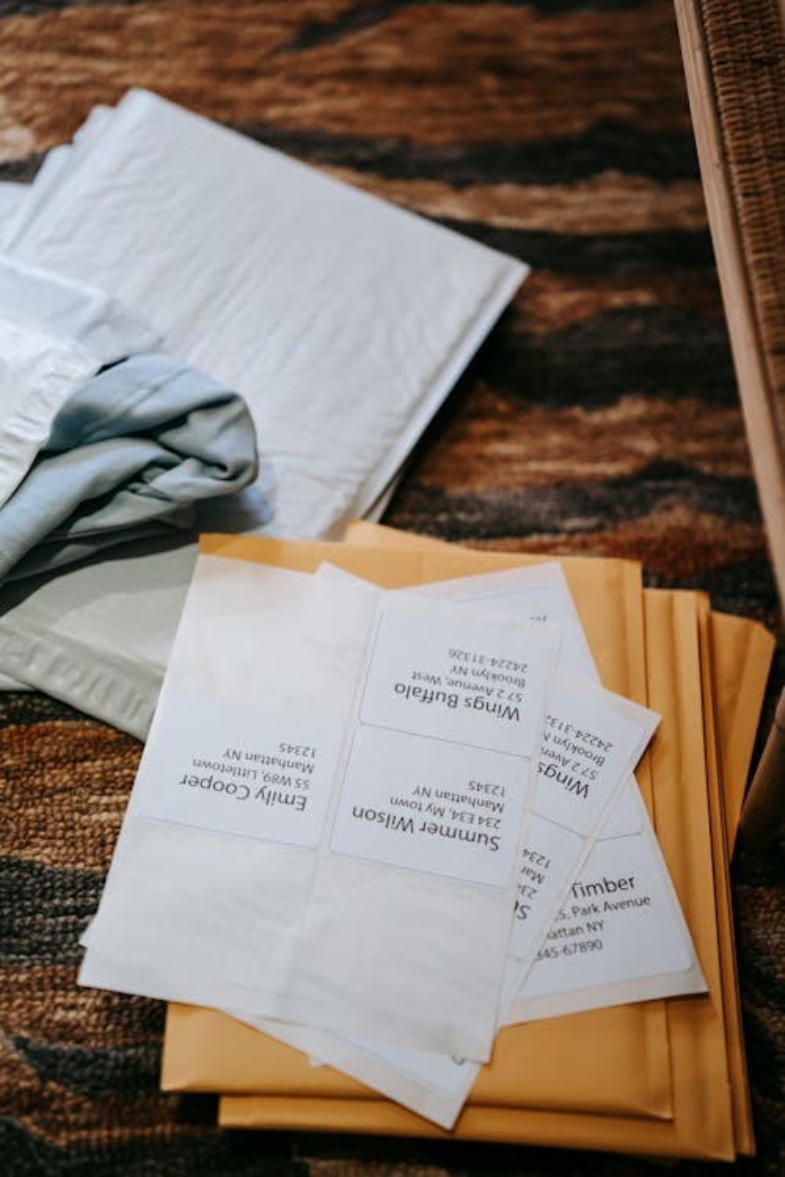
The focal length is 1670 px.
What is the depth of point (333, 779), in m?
0.92
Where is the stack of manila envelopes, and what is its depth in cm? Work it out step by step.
Pixel: (694, 830)
Edge pixels: (478, 1136), (675, 595)
Apparent span = sqrt((675 - 478)^2 + (1136 - 595)^2) = 576 px
Physical span: about 29.9 cm
Distance = focal length * physical span / apparent span = 1670 * 29.9 / 576 = 86.7 cm
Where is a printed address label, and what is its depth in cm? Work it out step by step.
Pixel: (239, 771)
Edge pixels: (142, 761), (332, 780)
Apparent span = sqrt((332 - 142)^2 + (780 - 761)^2) = 191 px
Physical span: about 10.5 cm
Distance = focal length * physical span / apparent span = 1670 * 10.5 / 191 = 91.8 cm
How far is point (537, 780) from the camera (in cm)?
92.0
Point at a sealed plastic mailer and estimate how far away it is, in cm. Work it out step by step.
Pixel: (273, 292)
Edge pixels: (71, 151), (434, 405)
Apparent span = sqrt((434 - 71)^2 + (405 - 151)^2) = 443 px
Physical span: about 29.2 cm
Distance = focal length * physical span / apparent span = 1670 * 29.2 / 443 = 110.1 cm
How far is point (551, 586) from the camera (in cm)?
98.0
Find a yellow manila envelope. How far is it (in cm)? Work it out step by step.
Pixel: (517, 1047)
Edge pixels: (460, 1132), (597, 562)
Apparent span = sqrt((597 - 460)^2 + (1132 - 562)^2) = 586 px
Physical span: about 29.9 cm
Distance = focal length * physical span / apparent span = 1670 * 29.9 / 586 = 85.2 cm
